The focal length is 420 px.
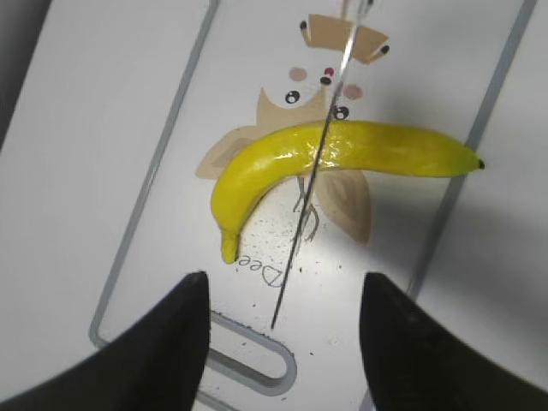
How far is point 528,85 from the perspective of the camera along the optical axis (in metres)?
0.280

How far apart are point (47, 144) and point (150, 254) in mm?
133

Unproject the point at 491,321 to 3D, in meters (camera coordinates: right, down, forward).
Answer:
(0.145, 0.087, 0.286)

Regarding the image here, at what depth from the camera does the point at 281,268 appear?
310mm

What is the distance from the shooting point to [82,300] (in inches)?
13.86

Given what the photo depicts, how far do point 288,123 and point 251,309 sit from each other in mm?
141

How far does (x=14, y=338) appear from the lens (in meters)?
0.366

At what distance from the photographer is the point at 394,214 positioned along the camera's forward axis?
0.294 meters

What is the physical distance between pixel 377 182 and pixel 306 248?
6.9 centimetres

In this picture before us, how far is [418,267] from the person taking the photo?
292mm

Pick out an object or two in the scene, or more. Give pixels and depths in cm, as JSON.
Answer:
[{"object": "banana", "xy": [342, 150], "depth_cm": 27.0}, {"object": "blade", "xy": [312, 171], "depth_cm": 28.2}]

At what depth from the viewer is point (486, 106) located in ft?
0.931

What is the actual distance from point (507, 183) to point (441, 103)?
6.9cm

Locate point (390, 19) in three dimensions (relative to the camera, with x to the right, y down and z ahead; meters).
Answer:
(0.079, -0.121, 0.295)

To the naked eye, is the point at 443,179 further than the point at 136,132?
No

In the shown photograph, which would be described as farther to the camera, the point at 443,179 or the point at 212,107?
the point at 212,107

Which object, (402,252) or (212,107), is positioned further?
(212,107)

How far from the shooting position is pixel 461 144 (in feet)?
0.857
